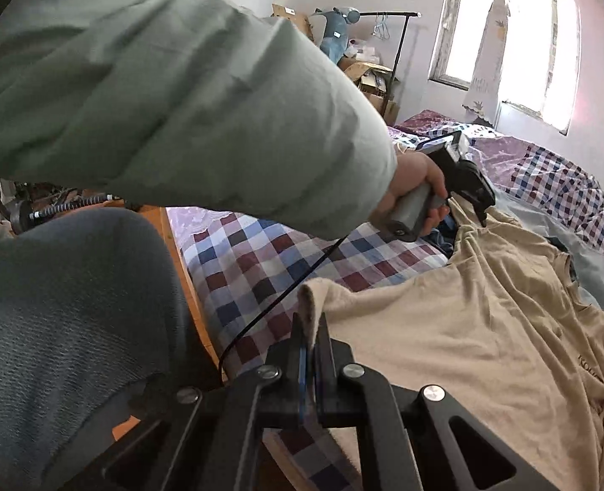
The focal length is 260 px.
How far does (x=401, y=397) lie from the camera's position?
0.217 ft

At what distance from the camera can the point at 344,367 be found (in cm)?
7.9

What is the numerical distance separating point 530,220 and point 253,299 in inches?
31.13

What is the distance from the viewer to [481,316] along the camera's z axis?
0.240 metres

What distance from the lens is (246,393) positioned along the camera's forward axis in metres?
0.069

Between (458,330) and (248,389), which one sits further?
(458,330)

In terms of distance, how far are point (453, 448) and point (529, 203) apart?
91.8 centimetres

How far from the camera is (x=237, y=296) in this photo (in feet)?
0.952

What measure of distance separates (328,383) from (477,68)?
5.211ft

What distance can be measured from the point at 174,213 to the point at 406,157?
39.0 cm

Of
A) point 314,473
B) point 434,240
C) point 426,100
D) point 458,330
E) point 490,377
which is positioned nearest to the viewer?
point 314,473

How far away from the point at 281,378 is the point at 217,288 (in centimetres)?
24.2

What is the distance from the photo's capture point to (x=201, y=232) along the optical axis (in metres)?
0.370

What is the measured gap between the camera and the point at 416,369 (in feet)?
0.613

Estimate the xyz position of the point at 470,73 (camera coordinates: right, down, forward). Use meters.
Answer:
(1.040, -1.090, 1.098)

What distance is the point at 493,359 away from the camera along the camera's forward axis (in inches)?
7.66

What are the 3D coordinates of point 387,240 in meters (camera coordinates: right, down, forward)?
(0.121, -0.008, 0.355)

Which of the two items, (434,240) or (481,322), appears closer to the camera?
(481,322)

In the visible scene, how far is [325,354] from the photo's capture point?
9.0cm

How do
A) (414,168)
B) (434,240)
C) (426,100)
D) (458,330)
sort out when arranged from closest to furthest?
1. (458,330)
2. (414,168)
3. (434,240)
4. (426,100)

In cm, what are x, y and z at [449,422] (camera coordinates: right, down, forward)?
(4.1, 4.9, 5.1)

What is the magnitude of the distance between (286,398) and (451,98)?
68.42 inches

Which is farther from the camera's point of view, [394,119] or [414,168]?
[394,119]
